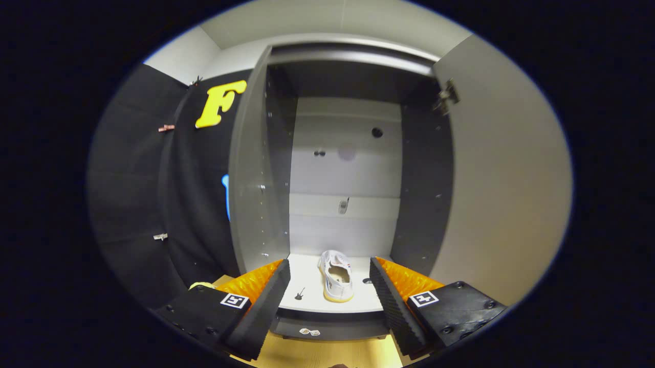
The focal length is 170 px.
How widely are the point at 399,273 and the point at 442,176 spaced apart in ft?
0.863

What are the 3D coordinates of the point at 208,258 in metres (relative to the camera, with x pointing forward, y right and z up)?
(0.571, -0.590, -0.370)

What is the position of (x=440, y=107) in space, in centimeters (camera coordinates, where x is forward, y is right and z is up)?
(25.7, 23.0, 20.4)

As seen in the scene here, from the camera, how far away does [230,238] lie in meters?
0.577

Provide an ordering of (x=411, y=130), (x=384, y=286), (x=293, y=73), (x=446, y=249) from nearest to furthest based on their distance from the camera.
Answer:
(x=384, y=286), (x=446, y=249), (x=293, y=73), (x=411, y=130)

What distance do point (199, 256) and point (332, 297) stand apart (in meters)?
0.695

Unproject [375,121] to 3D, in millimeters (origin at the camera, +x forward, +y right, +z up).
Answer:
(477, 137, 251)

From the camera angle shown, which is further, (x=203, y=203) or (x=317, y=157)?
(x=203, y=203)

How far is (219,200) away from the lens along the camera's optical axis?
0.571 m

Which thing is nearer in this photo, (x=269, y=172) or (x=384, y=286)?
(x=384, y=286)

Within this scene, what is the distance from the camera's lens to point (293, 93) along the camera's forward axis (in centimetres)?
41.1

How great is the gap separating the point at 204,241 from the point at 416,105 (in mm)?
987

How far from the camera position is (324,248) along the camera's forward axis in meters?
0.512

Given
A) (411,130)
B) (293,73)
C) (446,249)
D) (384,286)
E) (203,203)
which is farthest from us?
(203,203)

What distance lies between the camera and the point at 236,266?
583 mm

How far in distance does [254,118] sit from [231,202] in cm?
15.2

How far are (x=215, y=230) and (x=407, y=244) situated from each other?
0.723 meters

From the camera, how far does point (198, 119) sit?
535 mm

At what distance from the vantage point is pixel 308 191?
49.3cm

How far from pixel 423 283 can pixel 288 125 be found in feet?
1.548

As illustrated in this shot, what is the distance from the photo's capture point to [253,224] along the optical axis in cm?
25.4

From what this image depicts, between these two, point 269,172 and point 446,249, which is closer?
point 446,249

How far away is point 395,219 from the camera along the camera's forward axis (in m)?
0.499
